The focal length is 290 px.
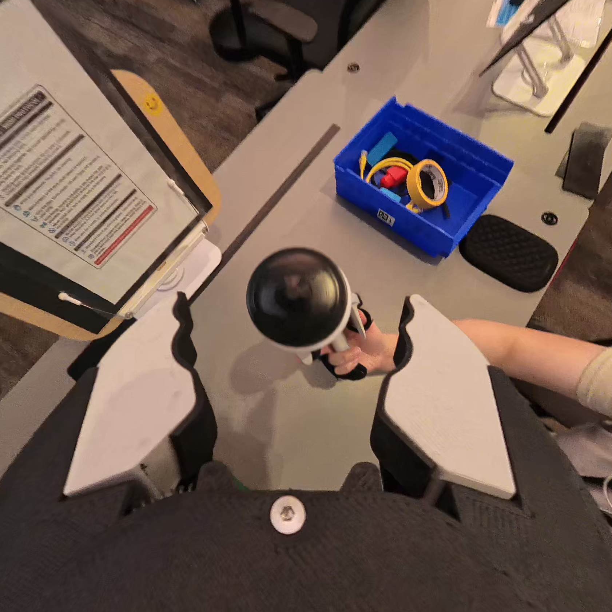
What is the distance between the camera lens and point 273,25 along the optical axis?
3.182ft

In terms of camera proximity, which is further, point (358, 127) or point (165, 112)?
point (358, 127)

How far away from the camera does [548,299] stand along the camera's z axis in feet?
4.40

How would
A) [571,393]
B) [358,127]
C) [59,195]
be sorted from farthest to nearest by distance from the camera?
1. [358,127]
2. [571,393]
3. [59,195]

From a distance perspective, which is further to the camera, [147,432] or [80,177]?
[80,177]

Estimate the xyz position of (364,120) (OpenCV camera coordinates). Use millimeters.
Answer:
(143, -462, 747)

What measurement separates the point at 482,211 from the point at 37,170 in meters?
0.72

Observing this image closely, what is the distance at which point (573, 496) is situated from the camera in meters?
0.06

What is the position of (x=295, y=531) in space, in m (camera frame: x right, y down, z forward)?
(-0.002, 0.041, 0.052)

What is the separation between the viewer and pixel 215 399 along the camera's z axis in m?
0.56

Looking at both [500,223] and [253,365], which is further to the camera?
[500,223]

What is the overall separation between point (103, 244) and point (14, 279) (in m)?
0.11

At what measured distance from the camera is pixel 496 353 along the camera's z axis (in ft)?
1.71

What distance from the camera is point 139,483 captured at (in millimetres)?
57

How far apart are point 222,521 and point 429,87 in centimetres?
104.2

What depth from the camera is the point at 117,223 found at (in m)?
0.41

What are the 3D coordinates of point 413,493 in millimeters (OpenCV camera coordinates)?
(25, 43, 68)

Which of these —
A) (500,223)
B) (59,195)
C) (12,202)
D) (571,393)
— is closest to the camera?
(12,202)

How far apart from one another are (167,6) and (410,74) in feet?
6.86

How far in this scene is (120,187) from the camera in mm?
397

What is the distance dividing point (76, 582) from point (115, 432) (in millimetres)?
28

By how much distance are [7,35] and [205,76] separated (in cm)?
188.1

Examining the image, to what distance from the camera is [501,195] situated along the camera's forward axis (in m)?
0.68
